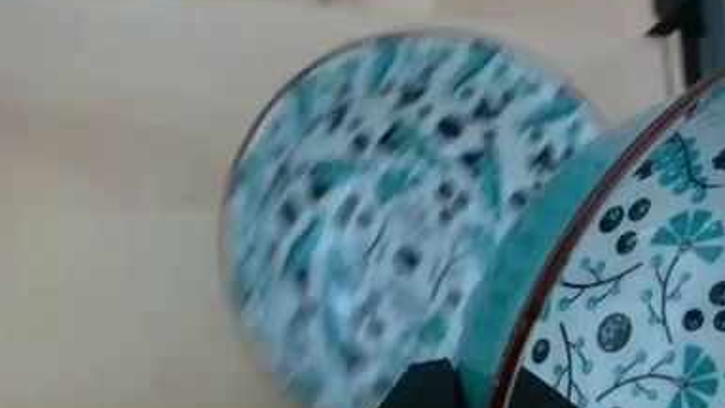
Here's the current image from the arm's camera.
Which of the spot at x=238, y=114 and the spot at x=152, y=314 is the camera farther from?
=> The spot at x=238, y=114
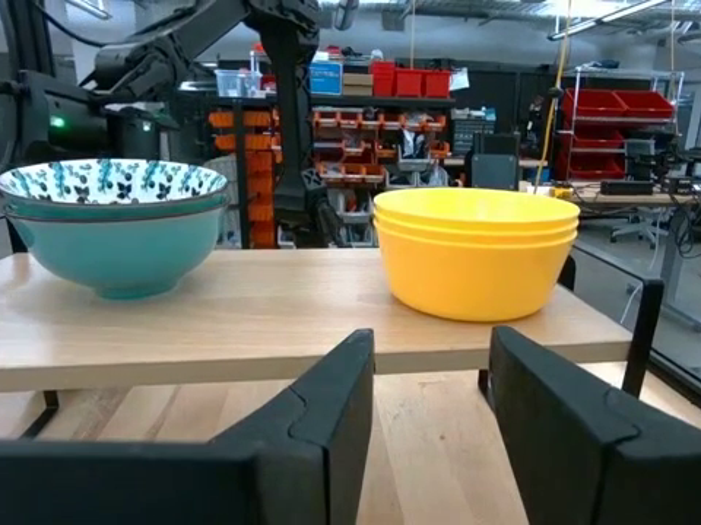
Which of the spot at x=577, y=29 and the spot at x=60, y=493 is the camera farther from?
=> The spot at x=577, y=29
